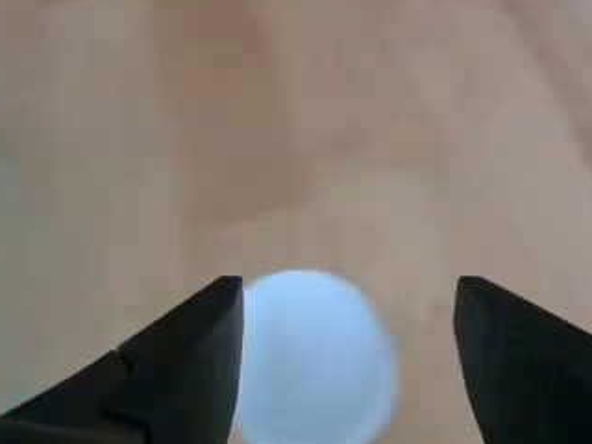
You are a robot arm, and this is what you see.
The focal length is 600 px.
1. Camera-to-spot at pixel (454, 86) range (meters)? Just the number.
0.226
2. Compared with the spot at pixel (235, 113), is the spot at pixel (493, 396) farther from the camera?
nope
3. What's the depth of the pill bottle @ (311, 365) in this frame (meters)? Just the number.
0.121
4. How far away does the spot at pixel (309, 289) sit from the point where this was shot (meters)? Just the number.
0.126
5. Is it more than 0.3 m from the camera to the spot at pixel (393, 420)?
nope
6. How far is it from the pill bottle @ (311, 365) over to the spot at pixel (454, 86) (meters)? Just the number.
0.144
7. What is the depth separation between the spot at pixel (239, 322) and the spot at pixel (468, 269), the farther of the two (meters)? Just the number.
0.099
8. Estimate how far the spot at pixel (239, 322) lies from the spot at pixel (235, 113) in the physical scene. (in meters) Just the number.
0.144
